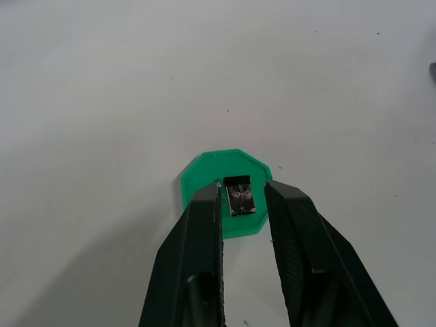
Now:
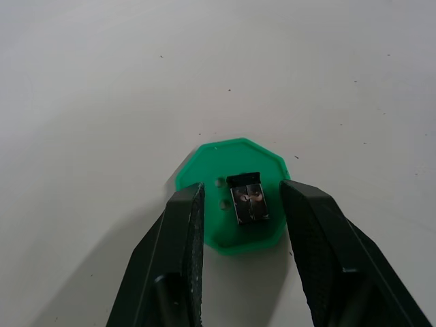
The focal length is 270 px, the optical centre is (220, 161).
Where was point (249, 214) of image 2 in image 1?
[240, 207]
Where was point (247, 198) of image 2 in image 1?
[239, 195]
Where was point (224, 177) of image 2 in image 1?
[221, 178]
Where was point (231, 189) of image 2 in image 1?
[227, 187]
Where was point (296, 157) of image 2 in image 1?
[279, 167]
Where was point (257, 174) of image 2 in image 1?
[248, 176]
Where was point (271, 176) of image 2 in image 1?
[258, 178]
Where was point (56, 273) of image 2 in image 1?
[80, 247]
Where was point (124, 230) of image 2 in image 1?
[137, 216]
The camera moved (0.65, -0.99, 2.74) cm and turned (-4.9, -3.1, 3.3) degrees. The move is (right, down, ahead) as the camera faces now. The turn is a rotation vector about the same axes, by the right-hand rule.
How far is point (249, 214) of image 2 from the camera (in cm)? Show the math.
In image 1: (240, 207)
Lens distortion: small
Without the rotation = (240, 207) rotated by (4.9, 3.1, -3.3) degrees = (256, 182)
Shift in y = 182 - 214 = -32 px
Pixels from centre = 182 - 161 = 21 px
Depth = (focal length × move down - pixels from centre × move ahead) / shift = (270 × (-0.99) - 21 × 2.74) / (-32) = (-267.3 - 57.54) / (-32) = -324.84 / (-32) = 10.2 cm
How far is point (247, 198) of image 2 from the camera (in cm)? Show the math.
In image 1: (239, 195)
Lens distortion: small
Without the rotation = (239, 195) rotated by (4.9, 3.1, -3.3) degrees = (255, 170)
Shift in y = 170 - 198 = -28 px
Pixels from centre = 170 - 161 = 9 px
Depth = (focal length × move down - pixels from centre × move ahead) / shift = (270 × (-0.99) - 9 × 2.74) / (-28) = (-267.3 - 24.66) / (-28) = -291.96 / (-28) = 10.4 cm
